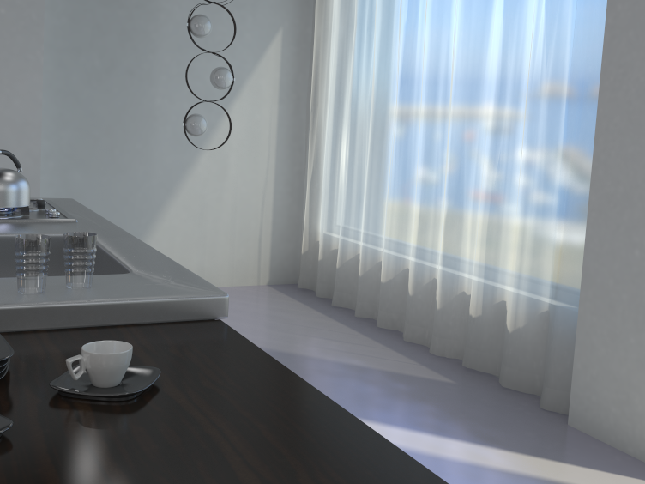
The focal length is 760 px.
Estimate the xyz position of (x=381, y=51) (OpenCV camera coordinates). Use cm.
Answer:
(40, -131, 515)

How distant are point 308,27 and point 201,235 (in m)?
1.94

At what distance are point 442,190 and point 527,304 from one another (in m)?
1.02

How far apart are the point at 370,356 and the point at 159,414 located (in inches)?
136

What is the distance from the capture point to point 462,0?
4.30 m

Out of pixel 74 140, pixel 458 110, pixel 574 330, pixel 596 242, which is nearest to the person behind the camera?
pixel 596 242

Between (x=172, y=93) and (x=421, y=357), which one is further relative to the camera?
(x=172, y=93)

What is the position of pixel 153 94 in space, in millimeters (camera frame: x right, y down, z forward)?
(-1284, -1123, 5810)

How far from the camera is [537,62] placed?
3.79 meters

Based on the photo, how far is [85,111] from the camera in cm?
561

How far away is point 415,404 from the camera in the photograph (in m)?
3.75

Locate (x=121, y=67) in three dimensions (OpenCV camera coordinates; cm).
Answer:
(-150, -130, 567)

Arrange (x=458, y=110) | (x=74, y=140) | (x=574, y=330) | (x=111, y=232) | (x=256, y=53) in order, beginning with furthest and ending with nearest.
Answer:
1. (x=256, y=53)
2. (x=74, y=140)
3. (x=458, y=110)
4. (x=574, y=330)
5. (x=111, y=232)

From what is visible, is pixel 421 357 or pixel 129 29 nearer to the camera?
pixel 421 357

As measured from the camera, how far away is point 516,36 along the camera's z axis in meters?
3.97

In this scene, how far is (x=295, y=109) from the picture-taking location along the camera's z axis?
250 inches

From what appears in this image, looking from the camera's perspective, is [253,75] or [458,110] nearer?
[458,110]

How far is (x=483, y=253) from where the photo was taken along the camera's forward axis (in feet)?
13.8

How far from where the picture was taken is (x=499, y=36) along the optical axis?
13.2 feet

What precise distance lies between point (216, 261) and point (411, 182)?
2.01 m

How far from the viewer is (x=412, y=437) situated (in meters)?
3.34

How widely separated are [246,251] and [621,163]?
3658mm

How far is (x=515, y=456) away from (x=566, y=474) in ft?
0.72
